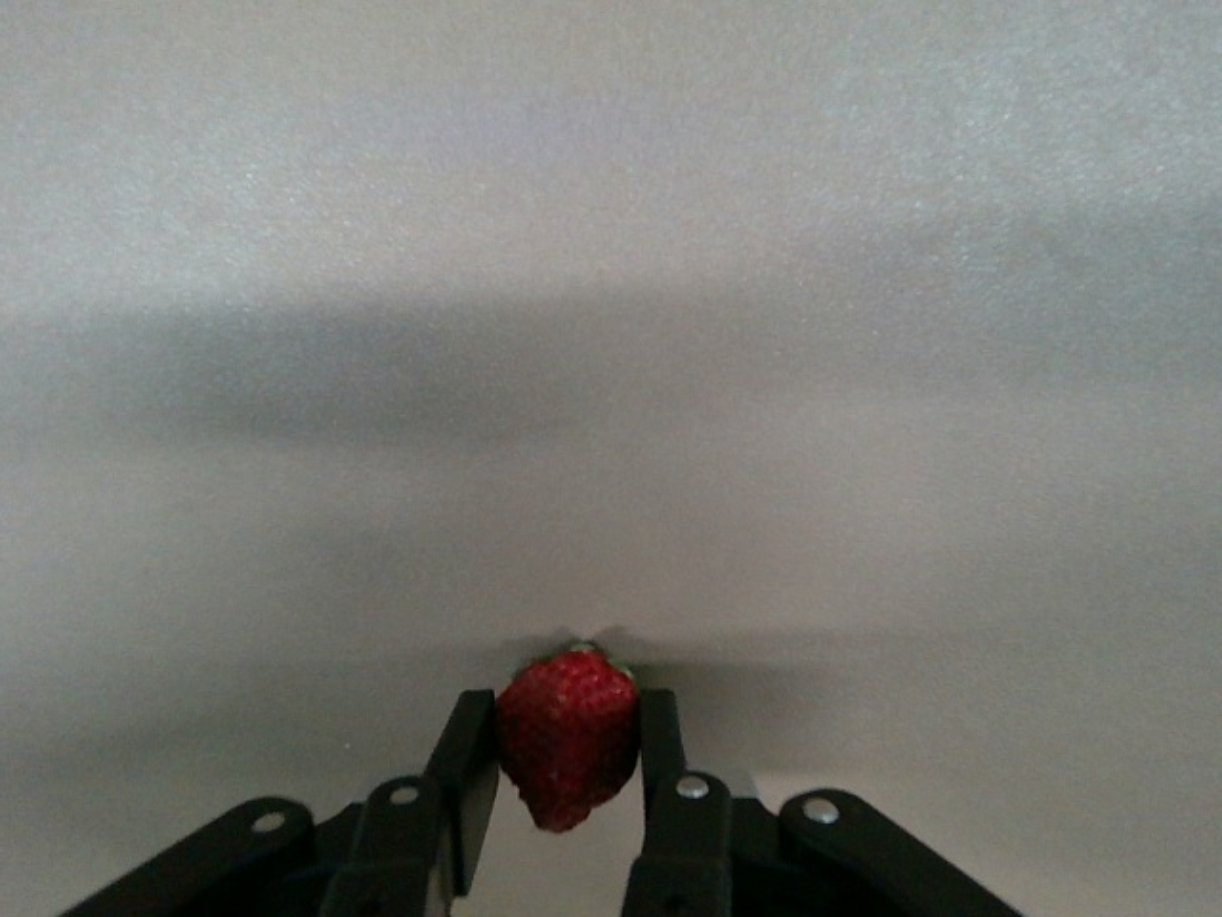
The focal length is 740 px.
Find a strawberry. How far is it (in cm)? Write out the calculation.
Pixel: (566, 715)
Endpoints: (532, 665), (612, 798)
Apparent size = √((612 - 532)² + (798 - 665)²) = 155 px
Actual size ≈ 3.0 cm
Distance from the camera = focal length · actual size / apparent size = 740 · 3.0 / 155 = 14.3 cm
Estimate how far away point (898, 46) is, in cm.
12.7
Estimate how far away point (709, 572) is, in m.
0.155
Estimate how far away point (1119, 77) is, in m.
0.124
